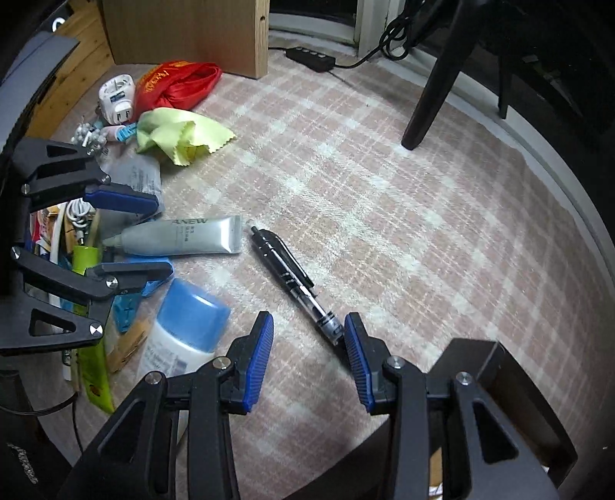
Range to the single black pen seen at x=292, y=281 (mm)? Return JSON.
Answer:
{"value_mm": 138}
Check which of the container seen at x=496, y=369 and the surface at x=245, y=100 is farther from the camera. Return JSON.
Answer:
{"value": "surface at x=245, y=100"}
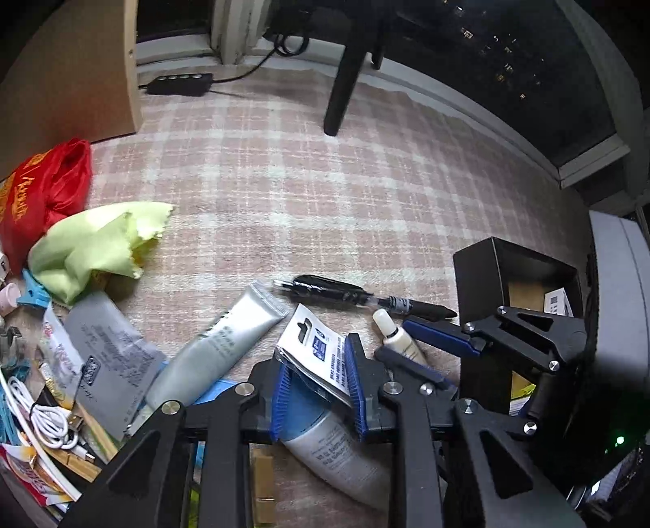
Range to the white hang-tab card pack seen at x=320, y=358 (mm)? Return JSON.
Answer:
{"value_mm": 110}
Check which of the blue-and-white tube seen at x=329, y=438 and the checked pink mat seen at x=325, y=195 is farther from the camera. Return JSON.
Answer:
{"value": "checked pink mat"}
